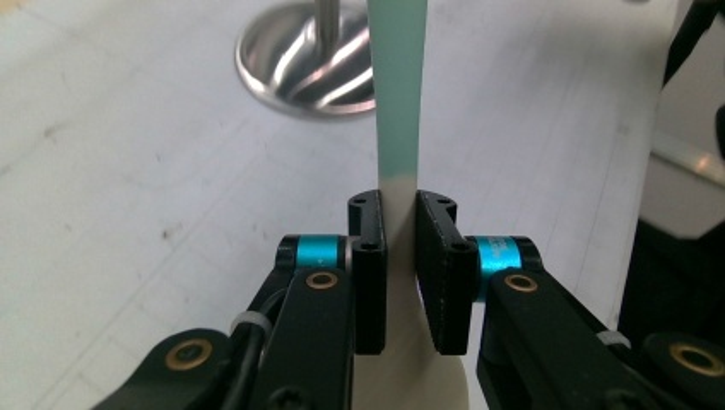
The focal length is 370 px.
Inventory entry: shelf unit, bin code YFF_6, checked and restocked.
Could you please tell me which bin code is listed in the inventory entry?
The bin code listed is YFF_6.
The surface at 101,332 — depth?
193 mm
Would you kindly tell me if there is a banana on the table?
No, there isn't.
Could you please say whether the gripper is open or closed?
The gripper is closed around a long, thin object.
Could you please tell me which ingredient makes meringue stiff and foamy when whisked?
Egg whites.
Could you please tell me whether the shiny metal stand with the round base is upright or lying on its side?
The shiny metal stand is upright.
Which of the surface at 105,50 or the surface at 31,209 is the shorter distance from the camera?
the surface at 31,209
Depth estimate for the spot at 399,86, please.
89 mm
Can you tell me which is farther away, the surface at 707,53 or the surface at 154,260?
the surface at 707,53
